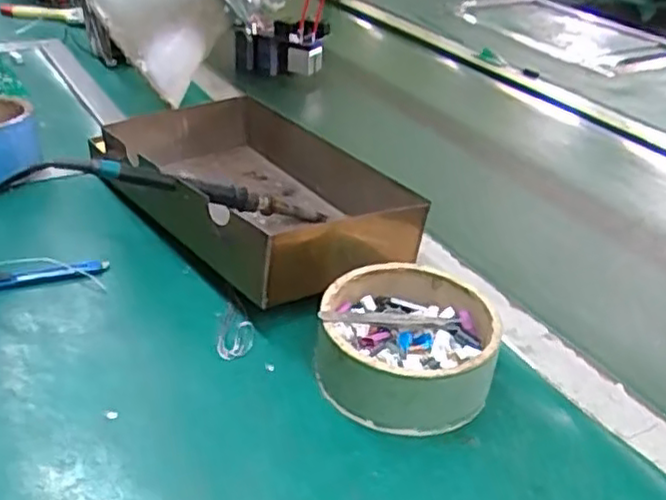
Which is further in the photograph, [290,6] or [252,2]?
[290,6]

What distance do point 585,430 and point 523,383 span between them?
2.01 inches

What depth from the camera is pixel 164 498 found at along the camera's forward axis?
0.39 m

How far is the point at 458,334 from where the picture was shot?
0.48m

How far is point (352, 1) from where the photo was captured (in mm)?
1451

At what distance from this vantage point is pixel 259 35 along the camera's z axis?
100.8cm

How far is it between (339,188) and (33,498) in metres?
0.36

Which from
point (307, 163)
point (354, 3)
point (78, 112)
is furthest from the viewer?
point (354, 3)

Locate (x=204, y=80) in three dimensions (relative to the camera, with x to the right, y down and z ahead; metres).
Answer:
(-0.192, -0.254, 1.032)

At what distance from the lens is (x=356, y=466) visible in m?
0.42

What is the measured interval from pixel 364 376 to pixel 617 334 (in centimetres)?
28.0

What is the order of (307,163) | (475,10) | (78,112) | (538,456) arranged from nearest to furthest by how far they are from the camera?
1. (538,456)
2. (307,163)
3. (78,112)
4. (475,10)

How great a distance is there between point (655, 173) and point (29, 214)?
26.71 inches

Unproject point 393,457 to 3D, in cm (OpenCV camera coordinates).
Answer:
(3.7, 12.8, 42.7)

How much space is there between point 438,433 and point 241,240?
25.4cm

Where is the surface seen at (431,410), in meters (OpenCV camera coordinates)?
(0.062, 0.100, 0.432)

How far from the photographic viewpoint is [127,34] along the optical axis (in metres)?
0.77

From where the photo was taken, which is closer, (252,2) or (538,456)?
(538,456)

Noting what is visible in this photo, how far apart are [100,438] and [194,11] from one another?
57.2 cm

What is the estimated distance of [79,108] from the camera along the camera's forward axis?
36.62 inches

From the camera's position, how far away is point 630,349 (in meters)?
0.58

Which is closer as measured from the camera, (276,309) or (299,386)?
(299,386)

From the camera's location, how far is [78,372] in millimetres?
464
